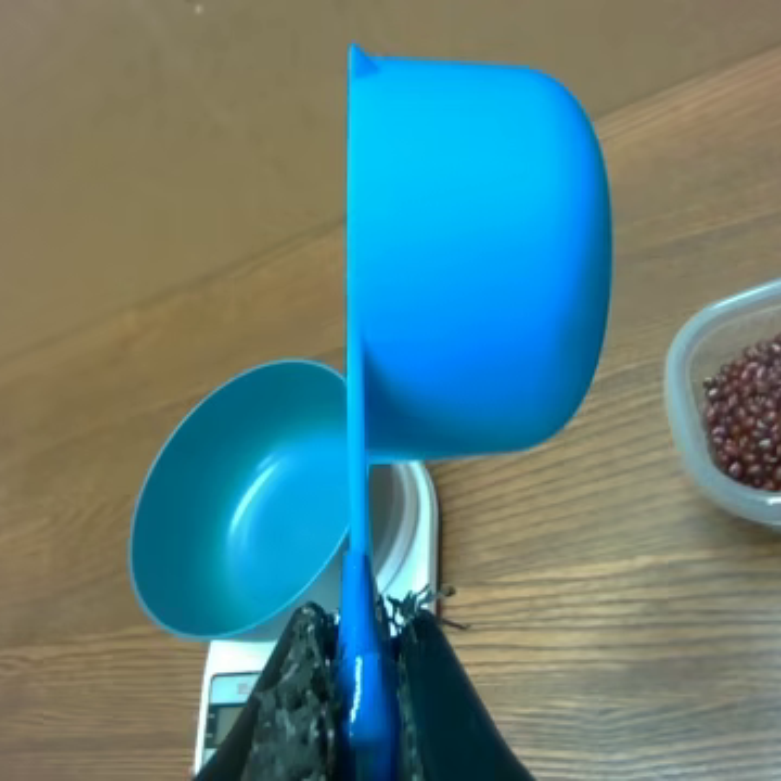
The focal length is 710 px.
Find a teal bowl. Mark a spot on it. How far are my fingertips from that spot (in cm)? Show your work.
Where the fingertips would meet: at (383, 645), depth: about 9.5 cm
Teal bowl: at (239, 523), depth: about 46.3 cm
Ahead = object depth - fingertip depth = 46.3 - 9.5 = 36.8 cm
Right of the fingertips: about -9.5 cm
Down from the fingertips: about 5.5 cm
Straight-line distance = sqrt(ahead^2 + right^2 + down^2) = sqrt(36.8^2 + (-9.5)^2 + 5.5^2) = 38.4 cm
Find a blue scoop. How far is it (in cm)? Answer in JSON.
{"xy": [480, 215], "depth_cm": 10.3}
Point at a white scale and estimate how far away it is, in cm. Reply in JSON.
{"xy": [402, 487], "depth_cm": 41.7}
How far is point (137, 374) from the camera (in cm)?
71.0
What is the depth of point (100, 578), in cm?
56.8
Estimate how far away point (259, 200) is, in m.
0.664
